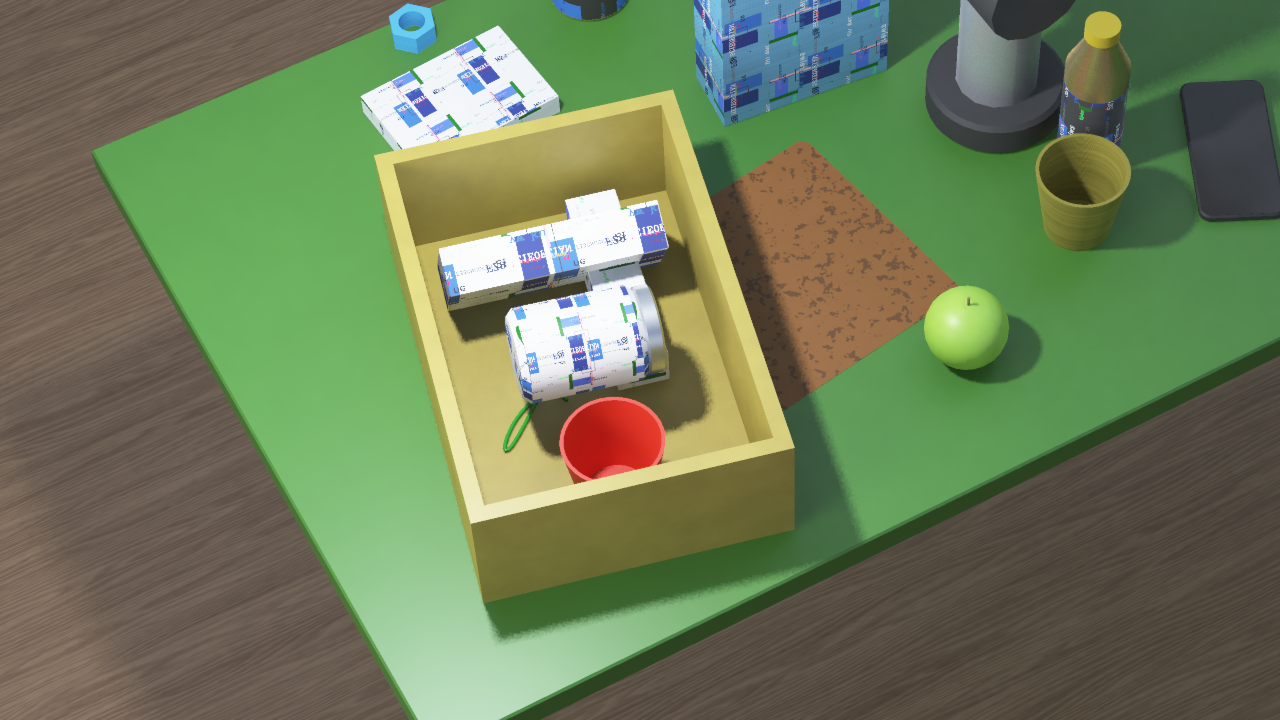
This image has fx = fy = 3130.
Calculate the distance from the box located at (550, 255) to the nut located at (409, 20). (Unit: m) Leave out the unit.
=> 0.37
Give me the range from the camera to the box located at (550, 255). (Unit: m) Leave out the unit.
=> 2.61
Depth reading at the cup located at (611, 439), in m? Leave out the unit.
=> 2.56
